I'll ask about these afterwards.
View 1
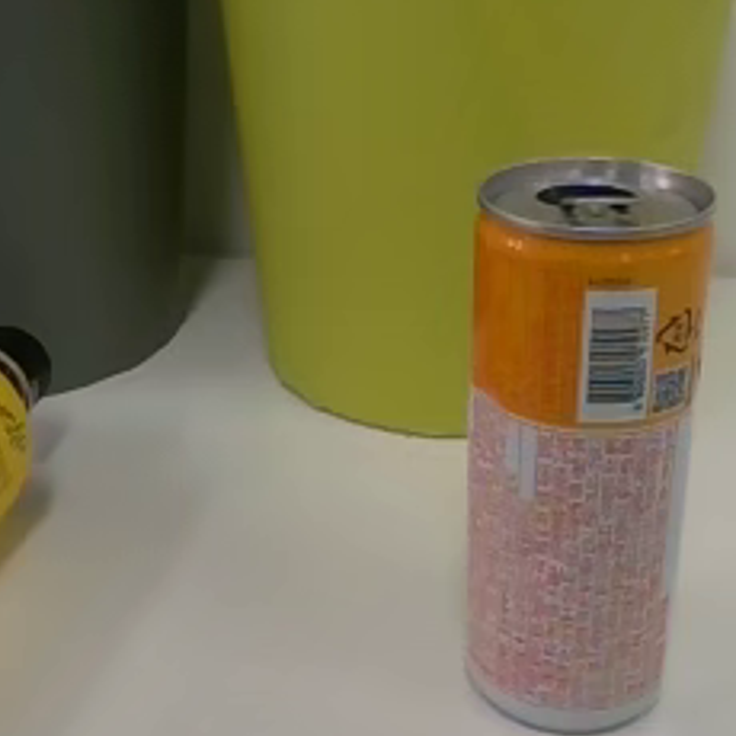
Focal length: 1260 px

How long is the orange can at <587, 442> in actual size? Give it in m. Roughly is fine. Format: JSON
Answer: {"estimate_m": 0.14}
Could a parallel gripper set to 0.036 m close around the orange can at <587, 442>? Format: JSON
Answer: {"estimate": false}
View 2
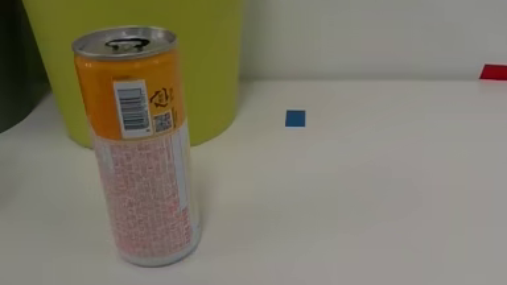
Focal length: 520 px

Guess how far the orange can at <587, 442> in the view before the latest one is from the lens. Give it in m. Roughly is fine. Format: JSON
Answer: {"estimate_m": 0.27}
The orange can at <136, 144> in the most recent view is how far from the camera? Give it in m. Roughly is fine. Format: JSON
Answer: {"estimate_m": 0.27}
